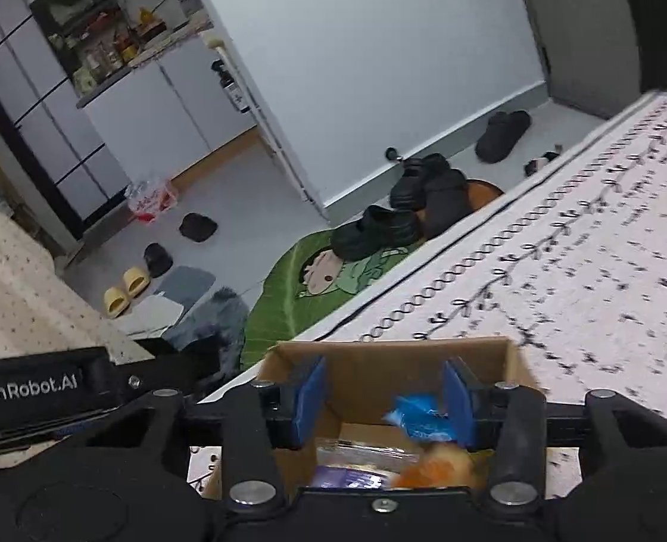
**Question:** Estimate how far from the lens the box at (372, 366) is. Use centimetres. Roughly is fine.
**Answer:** 24

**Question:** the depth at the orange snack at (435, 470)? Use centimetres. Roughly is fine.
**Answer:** 19

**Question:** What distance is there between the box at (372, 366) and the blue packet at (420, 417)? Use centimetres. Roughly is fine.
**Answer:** 4

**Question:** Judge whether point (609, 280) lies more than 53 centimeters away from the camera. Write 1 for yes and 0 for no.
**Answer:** 0

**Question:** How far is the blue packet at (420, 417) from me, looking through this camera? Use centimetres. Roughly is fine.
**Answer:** 23

